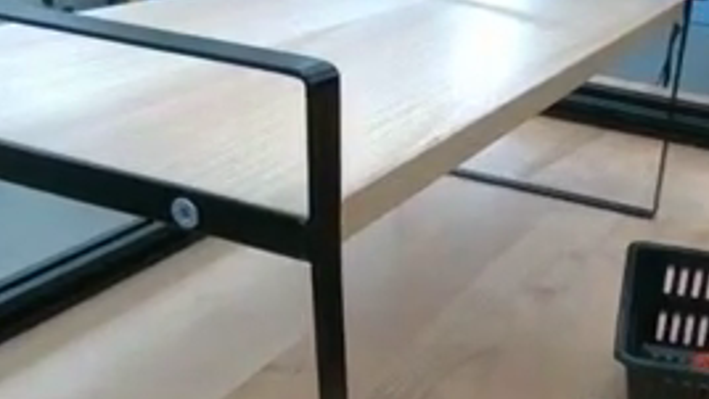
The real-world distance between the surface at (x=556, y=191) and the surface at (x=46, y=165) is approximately 42.9 centimetres.
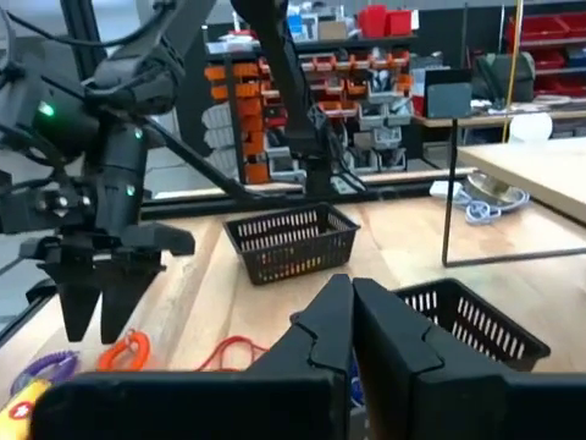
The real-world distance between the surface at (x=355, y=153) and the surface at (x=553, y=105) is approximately 121.8 centimetres.
